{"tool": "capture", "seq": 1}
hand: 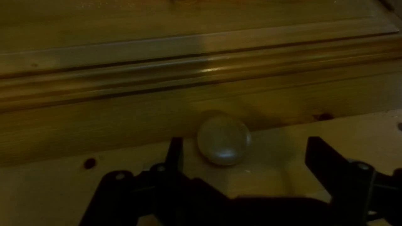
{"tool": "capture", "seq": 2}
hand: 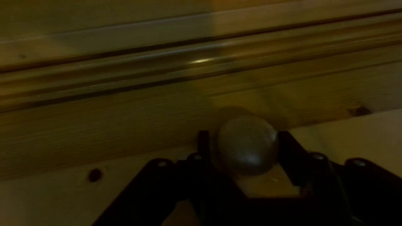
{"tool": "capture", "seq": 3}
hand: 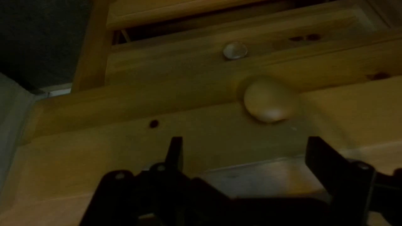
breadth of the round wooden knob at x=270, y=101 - 4 cm
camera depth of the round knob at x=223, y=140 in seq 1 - 19 cm
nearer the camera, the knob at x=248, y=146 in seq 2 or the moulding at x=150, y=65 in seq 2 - the knob
